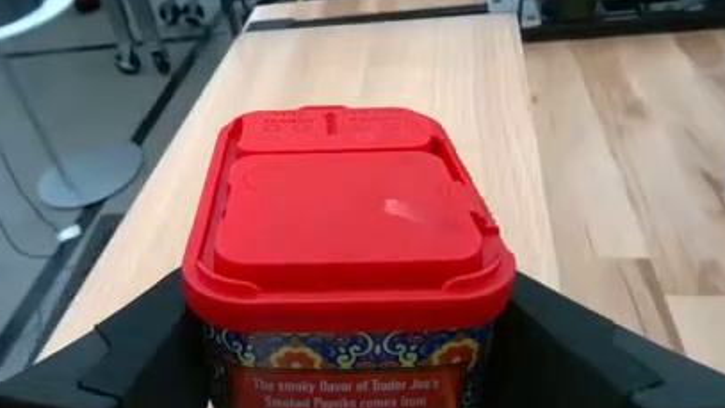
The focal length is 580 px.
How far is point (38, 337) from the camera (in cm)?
161.2
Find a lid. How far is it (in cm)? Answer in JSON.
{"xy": [346, 244], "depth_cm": 7.9}
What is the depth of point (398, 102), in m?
0.326
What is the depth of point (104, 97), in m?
2.731
